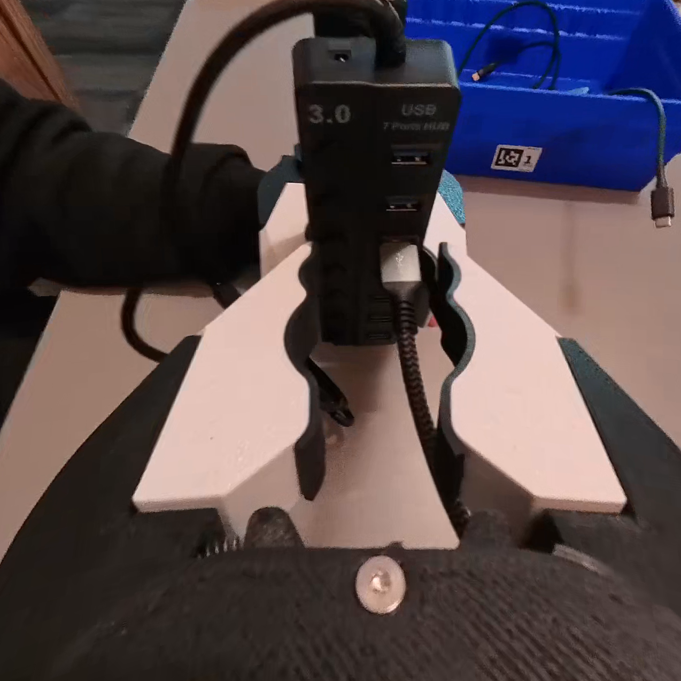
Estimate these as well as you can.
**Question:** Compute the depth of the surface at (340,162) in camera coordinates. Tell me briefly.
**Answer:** The surface at (340,162) sits 4.9 inches from the camera.

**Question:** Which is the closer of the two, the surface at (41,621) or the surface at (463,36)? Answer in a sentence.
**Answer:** Looking at the surface at (41,621) and the surface at (463,36), what sits nearer the lens is the surface at (41,621).

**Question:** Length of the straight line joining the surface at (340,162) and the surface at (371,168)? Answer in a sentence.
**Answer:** The surface at (340,162) and the surface at (371,168) sit about 0.4 inches from each other.

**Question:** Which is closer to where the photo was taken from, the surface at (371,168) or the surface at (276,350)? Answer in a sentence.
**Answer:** Looking at the surface at (371,168) and the surface at (276,350), what sits nearer the lens is the surface at (276,350).

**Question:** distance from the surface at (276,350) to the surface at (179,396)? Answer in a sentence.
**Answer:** As the crow flies, the surface at (276,350) to the surface at (179,396) is 0.8 inches.

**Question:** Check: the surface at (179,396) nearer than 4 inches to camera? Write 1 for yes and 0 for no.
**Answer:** 1

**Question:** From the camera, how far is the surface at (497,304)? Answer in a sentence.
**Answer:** The estimated depth of the surface at (497,304) from the camera is 3.9 inches.

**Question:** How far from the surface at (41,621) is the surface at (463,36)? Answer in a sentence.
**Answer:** In the real scene, the surface at (463,36) and the surface at (41,621) are separated by 22.1 inches, point to point.

